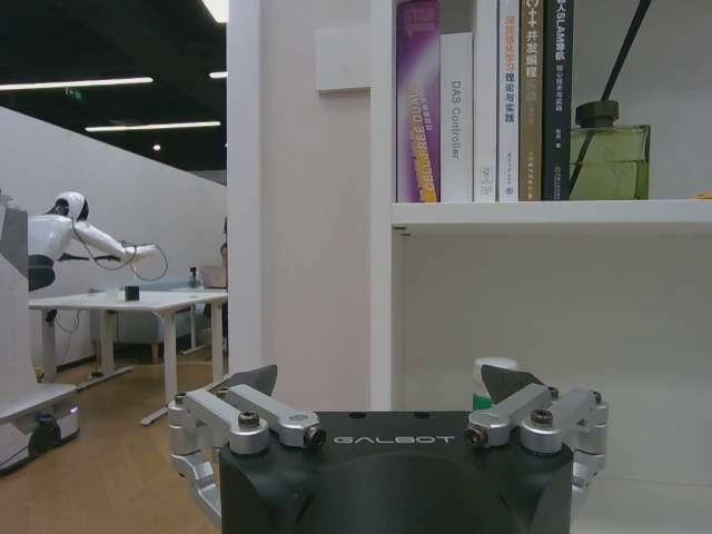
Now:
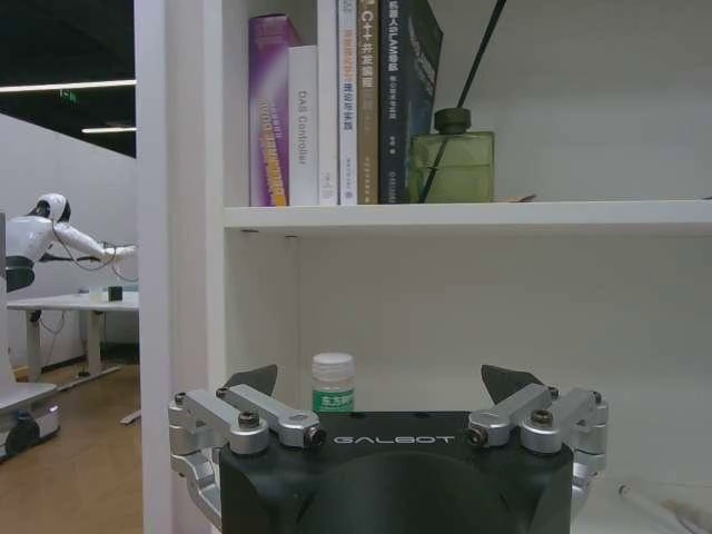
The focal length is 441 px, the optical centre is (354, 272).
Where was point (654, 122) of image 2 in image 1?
out of view
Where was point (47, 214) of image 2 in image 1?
[65, 212]
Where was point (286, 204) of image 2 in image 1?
[437, 200]
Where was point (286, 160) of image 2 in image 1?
[437, 154]
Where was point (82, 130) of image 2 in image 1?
[86, 129]
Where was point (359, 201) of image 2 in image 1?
[520, 198]
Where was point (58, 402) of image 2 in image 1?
[77, 403]
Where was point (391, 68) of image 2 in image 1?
[558, 57]
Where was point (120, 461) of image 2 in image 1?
[144, 463]
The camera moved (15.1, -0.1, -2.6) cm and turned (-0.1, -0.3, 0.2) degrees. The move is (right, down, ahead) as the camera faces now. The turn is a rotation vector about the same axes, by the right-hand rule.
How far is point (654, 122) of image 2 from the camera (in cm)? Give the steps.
Same point in image 1: out of view, so can't triangulate
Depth by eye ≈ 55.3 cm
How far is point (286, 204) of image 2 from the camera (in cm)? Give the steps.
Same point in image 1: (437, 200)
Lens distortion: small
Without the rotation = (437, 200) rotated by (0.1, 0.3, -0.2) degrees = (439, 199)
Disparity in x = 439 - 286 = 153 px
Pixels from centre = 439 - 354 = 85 px
Depth = (focal length · move right - pixels from centre · move ahead) / disparity = (441 · 15.1 - 85 · (-2.6)) / 153 = (6659.1 - (-221)) / 153 = 6880.1 / 153 = 45.0 cm
